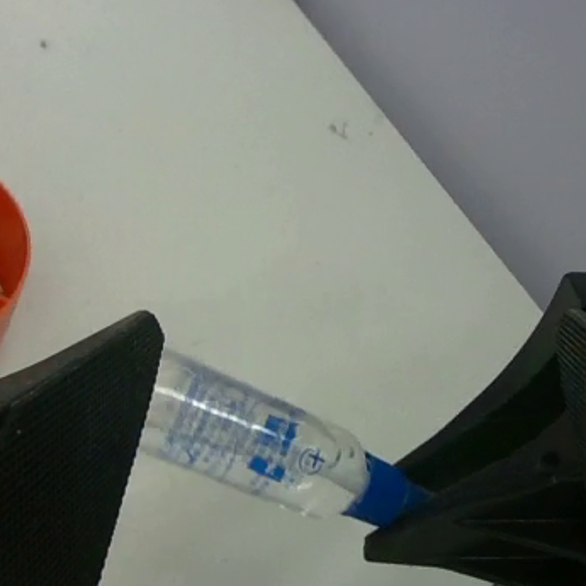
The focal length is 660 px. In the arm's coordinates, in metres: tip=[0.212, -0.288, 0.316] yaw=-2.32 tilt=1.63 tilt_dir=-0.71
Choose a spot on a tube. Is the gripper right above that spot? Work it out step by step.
Tube: pixel (233, 432)
Spot straight below the gripper: below the picture
Gap right in the picture ~ -0.002 m
Gap up in the picture ~ 0.016 m
Picture right, in the arm's axes = (cos(yaw), sin(yaw)) = (cos(-2.32), sin(-2.32)) = (-0.681, -0.732)
Picture up, in the arm's axes = (-sin(yaw), cos(yaw)) = (0.732, -0.681)
Move = gap right * picture right + gap up * picture up = -0.002 * (-0.681, -0.732) + 0.016 * (0.732, -0.681) = (0.013, -0.009) m
New position = tip + move = (0.212, -0.288) + (0.013, -0.009) = (0.225, -0.297) m
Distance to move = sqrt(0.013**2 + (-0.009)**2) = 0.016 m
Lined up (within 0.02 m)? 0.016 < 0.02, so yes
